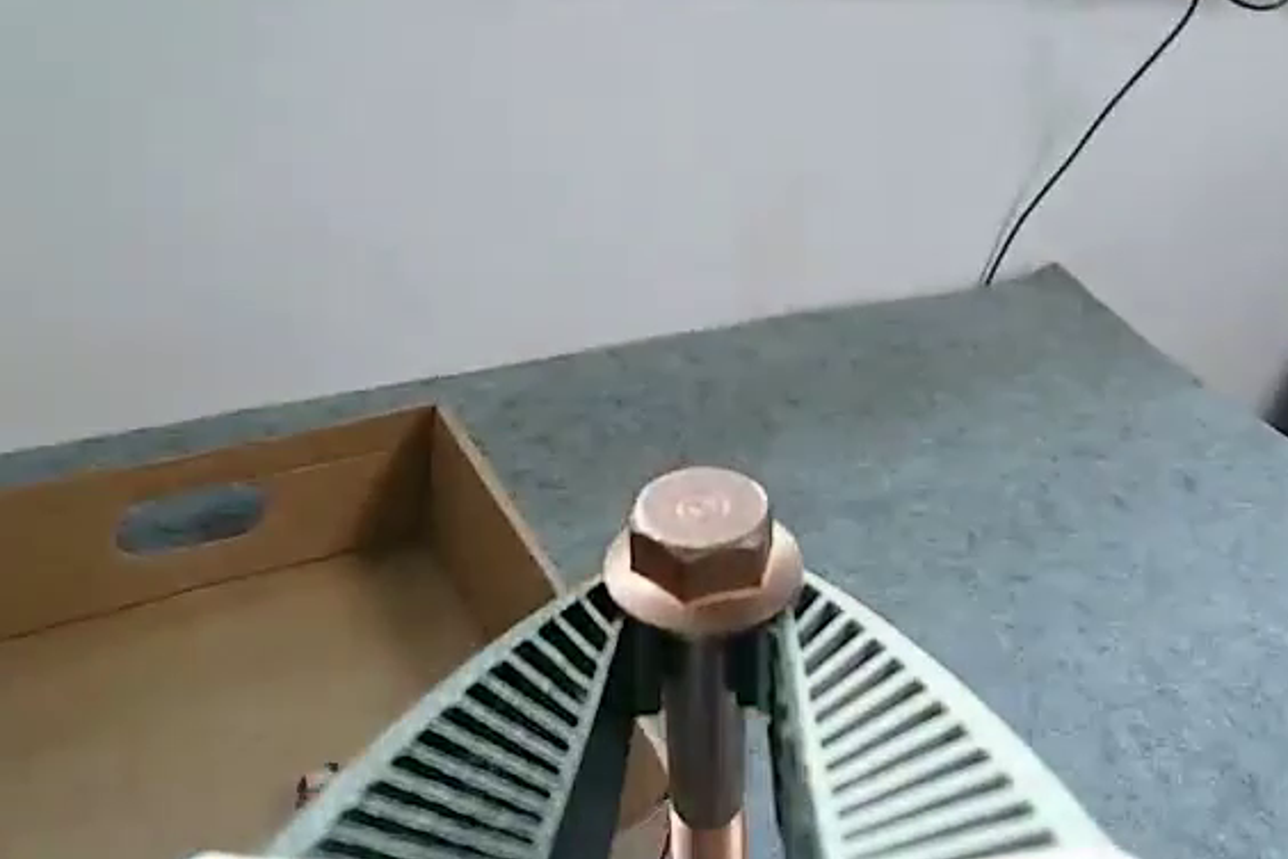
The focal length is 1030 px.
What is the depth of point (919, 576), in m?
0.480
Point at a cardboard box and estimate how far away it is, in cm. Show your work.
Pixel: (224, 615)
Opposite edges: (97, 473), (293, 795)
Apparent size = sqrt((293 - 97)**2 + (795 - 473)**2) = 377 px
Real size ~ 12.5 cm
Depth = focal length * real size / apparent size = 1030 * 12.5 / 377 = 34.2 cm
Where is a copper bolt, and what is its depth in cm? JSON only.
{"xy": [702, 565], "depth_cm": 11.1}
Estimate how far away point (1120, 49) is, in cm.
67.4
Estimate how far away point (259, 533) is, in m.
0.380
